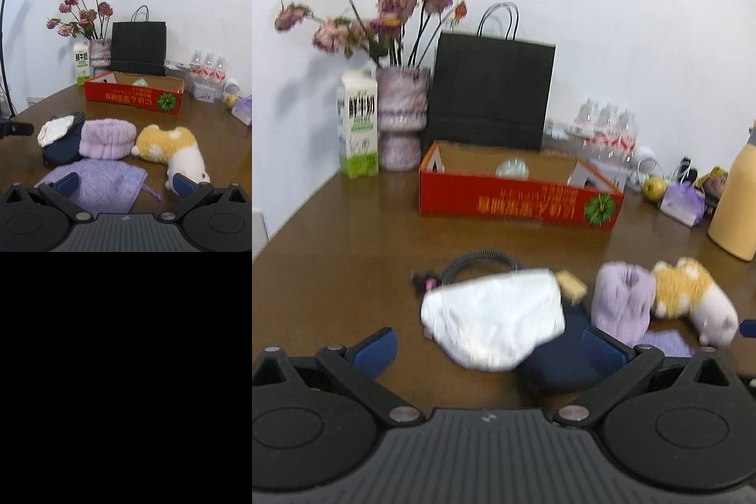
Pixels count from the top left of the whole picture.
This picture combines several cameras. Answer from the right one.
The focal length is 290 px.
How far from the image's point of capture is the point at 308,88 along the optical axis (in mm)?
541

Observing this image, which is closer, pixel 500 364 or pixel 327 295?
pixel 500 364

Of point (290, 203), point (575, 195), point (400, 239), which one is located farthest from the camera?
point (290, 203)

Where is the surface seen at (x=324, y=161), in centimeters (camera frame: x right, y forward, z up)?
(-49.1, 65.9, 25.4)

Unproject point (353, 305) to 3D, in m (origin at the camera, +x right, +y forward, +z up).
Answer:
(-0.146, 0.250, -0.051)

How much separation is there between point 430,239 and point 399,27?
41.2 centimetres

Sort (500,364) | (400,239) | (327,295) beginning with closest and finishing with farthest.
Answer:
(500,364)
(327,295)
(400,239)

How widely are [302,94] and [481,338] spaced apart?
78.6cm

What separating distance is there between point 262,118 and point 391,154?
46.5cm

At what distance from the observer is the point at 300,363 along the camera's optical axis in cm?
7.6

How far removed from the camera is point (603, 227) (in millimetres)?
477

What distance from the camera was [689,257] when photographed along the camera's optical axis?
45.2 centimetres

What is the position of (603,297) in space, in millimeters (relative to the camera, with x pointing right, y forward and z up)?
(84, 232, -38)

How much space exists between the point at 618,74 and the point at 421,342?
820mm

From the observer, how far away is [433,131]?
58.4 cm

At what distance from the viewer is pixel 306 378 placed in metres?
0.07

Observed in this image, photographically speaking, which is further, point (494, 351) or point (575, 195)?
point (575, 195)

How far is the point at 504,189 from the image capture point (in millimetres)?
419

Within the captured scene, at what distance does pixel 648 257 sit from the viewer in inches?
16.81

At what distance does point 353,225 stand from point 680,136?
0.96 m

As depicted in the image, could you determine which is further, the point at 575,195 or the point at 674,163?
the point at 674,163

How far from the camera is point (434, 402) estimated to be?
0.18 m

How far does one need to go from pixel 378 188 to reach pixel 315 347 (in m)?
0.38
